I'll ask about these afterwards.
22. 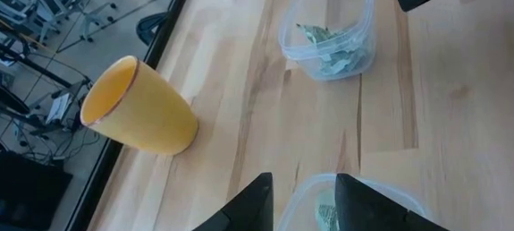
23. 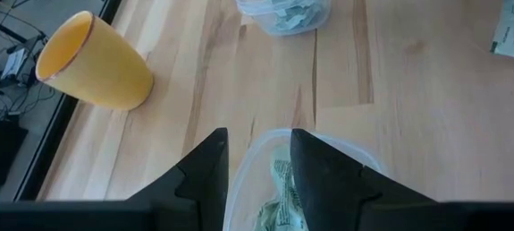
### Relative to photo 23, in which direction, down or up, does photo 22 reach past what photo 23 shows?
up

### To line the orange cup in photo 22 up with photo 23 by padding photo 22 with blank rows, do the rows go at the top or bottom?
bottom

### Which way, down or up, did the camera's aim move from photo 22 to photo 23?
down

